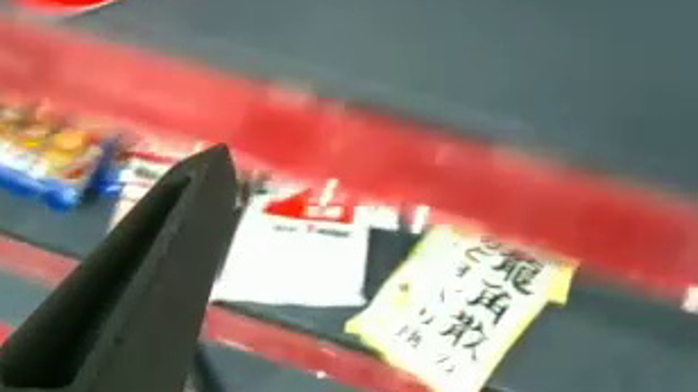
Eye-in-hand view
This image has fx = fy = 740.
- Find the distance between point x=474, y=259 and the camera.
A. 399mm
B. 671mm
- B.
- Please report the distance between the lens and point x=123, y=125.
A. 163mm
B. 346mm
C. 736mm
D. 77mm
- B.
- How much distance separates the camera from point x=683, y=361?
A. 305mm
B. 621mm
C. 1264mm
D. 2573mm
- B.
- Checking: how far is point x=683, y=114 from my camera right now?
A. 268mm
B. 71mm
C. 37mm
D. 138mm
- A.
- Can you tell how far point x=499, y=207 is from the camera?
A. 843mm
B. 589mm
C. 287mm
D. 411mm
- C.
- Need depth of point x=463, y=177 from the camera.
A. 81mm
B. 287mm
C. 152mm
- B.
